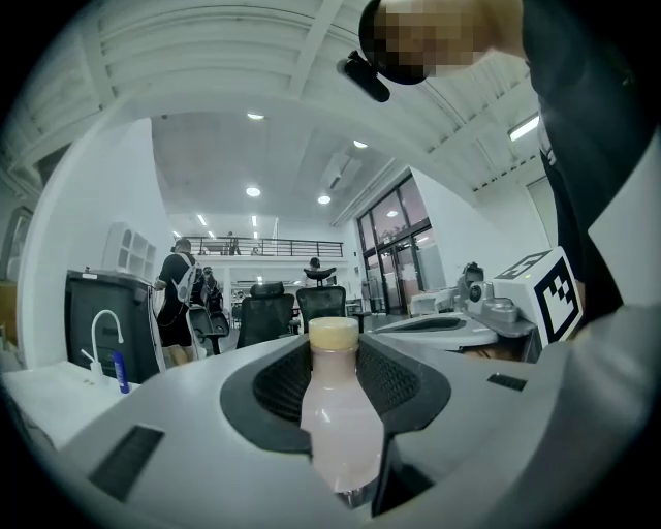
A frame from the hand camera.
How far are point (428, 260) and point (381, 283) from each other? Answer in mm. It comes to 2072 millimeters.
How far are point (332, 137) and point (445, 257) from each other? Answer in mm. It comes to 4666 millimeters.
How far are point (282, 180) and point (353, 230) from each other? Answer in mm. It comes to 3676 millimeters.
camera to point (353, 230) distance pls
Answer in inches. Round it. I'd say 275 inches.
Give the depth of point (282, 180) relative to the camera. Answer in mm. 5412 millimeters from the camera.
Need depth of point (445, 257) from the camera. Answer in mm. It's roughly 3384 millimeters from the lens.
